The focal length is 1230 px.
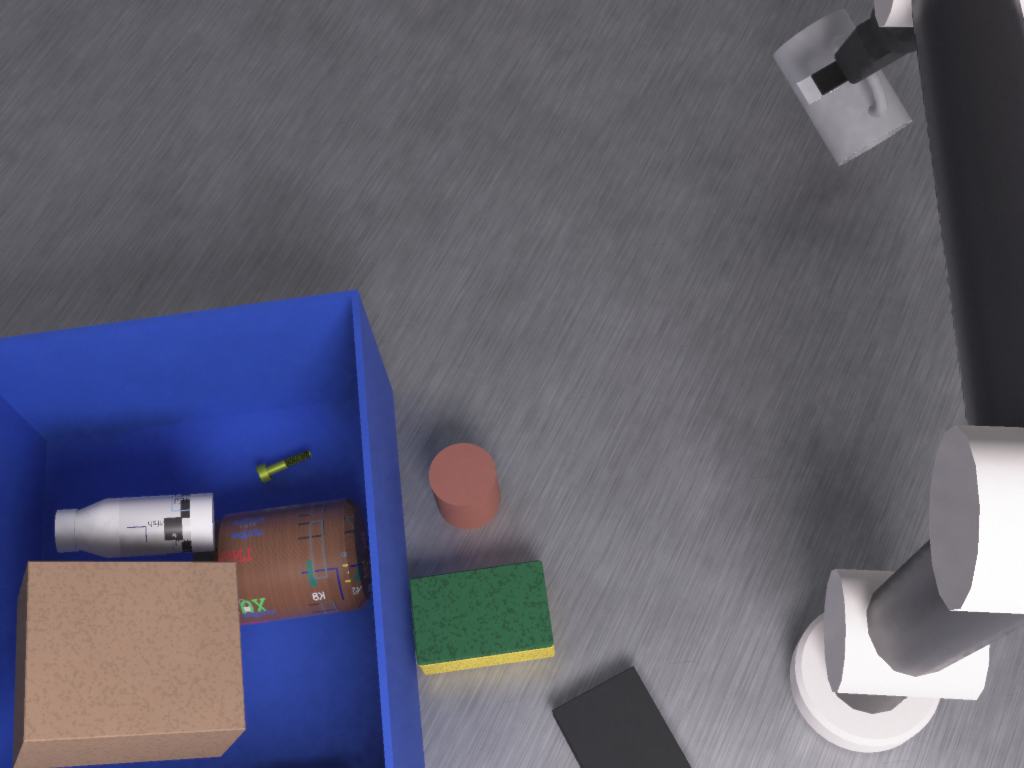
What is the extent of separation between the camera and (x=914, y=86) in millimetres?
1148

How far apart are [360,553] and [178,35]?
609mm

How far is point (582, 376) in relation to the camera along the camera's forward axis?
1038mm

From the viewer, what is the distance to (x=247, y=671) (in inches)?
37.11

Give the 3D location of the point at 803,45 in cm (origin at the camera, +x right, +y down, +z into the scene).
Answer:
(24.4, -28.3, 102.7)

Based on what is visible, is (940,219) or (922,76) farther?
(922,76)

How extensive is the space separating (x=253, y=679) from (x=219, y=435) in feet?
0.689

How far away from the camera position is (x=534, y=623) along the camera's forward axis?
0.910m

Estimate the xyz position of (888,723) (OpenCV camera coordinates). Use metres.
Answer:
(0.265, 0.239, 0.866)

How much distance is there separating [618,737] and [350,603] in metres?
0.218

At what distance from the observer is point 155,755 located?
0.814 m

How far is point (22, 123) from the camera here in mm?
1194

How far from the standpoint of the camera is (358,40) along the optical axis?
3.981 feet

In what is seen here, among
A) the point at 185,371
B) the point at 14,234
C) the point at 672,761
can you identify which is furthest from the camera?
the point at 14,234

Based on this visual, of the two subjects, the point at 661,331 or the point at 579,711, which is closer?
the point at 579,711

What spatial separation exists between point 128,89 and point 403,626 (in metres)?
0.634

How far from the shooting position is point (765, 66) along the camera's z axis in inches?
46.00
